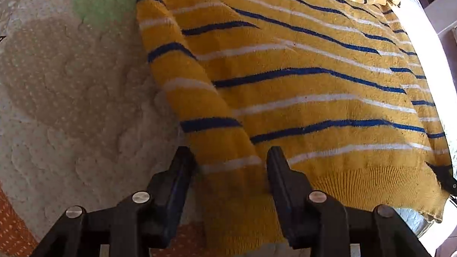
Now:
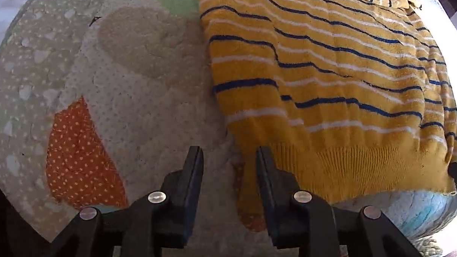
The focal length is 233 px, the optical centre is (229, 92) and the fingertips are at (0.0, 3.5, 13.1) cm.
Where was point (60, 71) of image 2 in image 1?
out of view
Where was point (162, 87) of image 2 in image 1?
[59, 137]
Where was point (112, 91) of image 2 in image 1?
[10, 141]
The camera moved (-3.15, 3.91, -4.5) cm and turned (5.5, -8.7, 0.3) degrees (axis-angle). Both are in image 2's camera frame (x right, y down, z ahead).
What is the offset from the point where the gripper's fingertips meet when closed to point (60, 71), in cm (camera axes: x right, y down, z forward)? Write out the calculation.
In image 1: out of view, so can't triangulate
Depth by eye ≈ 14.6 cm
Right of the camera ≈ -13.3 cm
Down from the camera ≈ -1.6 cm
From the fingertips = (right, down, depth) - fingertips = (-13.3, -1.6, 14.6) - (0.0, 3.5, 13.1) = (-13.3, -5.1, 1.5) cm
Between the fingers? no
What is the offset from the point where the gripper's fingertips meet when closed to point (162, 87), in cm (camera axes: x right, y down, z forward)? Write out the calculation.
In image 1: (59, 137)
Lens distortion: too large to triangulate
Depth by eye ≈ 15.9 cm
Right of the camera = (x - centre x) · depth / focal length = (162 - 229) · 15.9 / 233 = -4.6 cm
Down from the camera = (y - centre y) · depth / focal length = (87 - 92) · 15.9 / 233 = -0.3 cm
From the fingertips = (right, down, depth) - fingertips = (-4.6, -0.3, 15.9) - (0.0, 3.5, 13.1) = (-4.6, -3.8, 2.8) cm
Between the fingers? no
